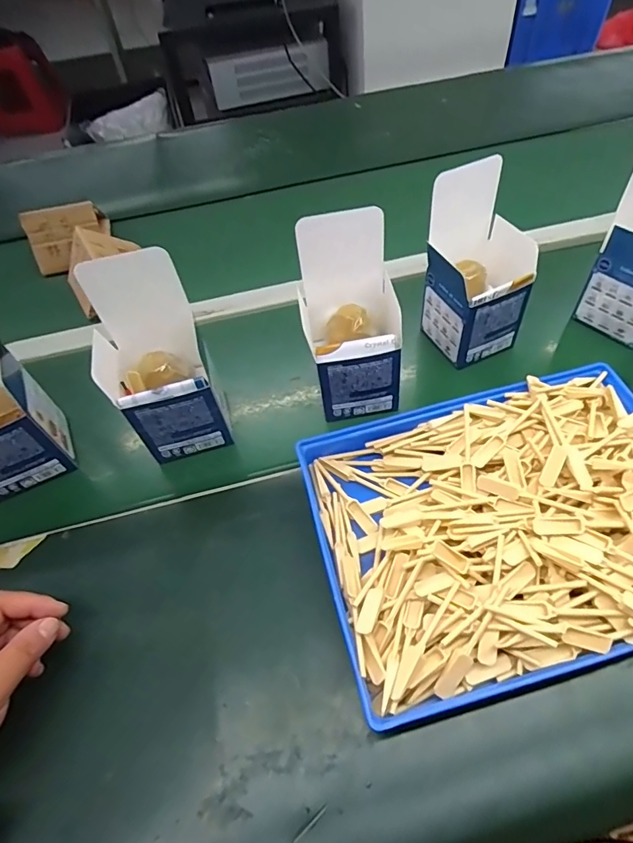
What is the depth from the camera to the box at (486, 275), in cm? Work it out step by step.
Edges: (490, 155), (473, 363)
Physical size across the line of sight ≈ 22.2 cm
Size in pixels = √((490 - 473)² + (363 - 155)²) = 209 px
Focal length ≈ 460 px
Depth = focal length × physical size / size in pixels = 460 × 22.2 / 209 = 48.9 cm
